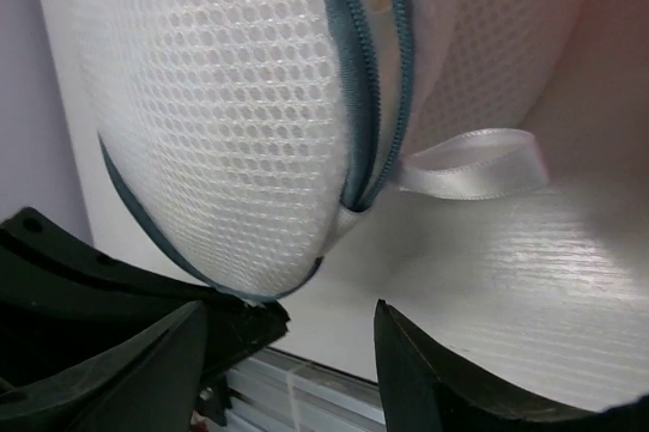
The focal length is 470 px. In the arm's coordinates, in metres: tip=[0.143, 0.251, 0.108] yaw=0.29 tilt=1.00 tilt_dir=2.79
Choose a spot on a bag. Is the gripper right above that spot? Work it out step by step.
Bag: pixel (224, 119)
Where the gripper would land: (474, 251)
Gap right in the image ≈ 0.005 m (as if seen from straight overhead; perspective puts the point's pixel left of the landing spot)
Gap up in the image ≈ 0.061 m
Image right, in the arm's axes = (cos(yaw), sin(yaw)) = (cos(0.29), sin(0.29)) = (0.958, 0.286)
Image up, in the arm's axes = (-sin(yaw), cos(yaw)) = (-0.286, 0.958)
Move = gap right × image right + gap up × image up = 0.005 × (0.958, 0.286) + 0.061 × (-0.286, 0.958) = (-0.013, 0.060) m
New position = tip + move = (0.143, 0.251) + (-0.013, 0.060) = (0.130, 0.311) m
Distance to move = √((-0.013)² + 0.060²) = 0.061 m
Lined up (within 0.02 m)? 0.061 ≥ 0.02, so no
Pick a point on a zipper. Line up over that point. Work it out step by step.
Zipper: pixel (368, 107)
Where the gripper would land: (474, 251)
Gap right in the image ≈ 0.039 m (as if seen from straight overhead; perspective puts the point's pixel left of the landing spot)
Gap up in the image ≈ 0.065 m
Image right, in the arm's axes = (cos(yaw), sin(yaw)) = (cos(0.29), sin(0.29)) = (0.958, 0.286)
Image up, in the arm's axes = (-sin(yaw), cos(yaw)) = (-0.286, 0.958)
Move = gap right × image right + gap up × image up = 0.039 × (0.958, 0.286) + 0.065 × (-0.286, 0.958) = (0.019, 0.073) m
New position = tip + move = (0.143, 0.251) + (0.019, 0.073) = (0.162, 0.324) m
Distance to move = √(0.019² + 0.073²) = 0.075 m
Lined up to begin with (within 0.02 m)? 0.075 ≥ 0.02, so no
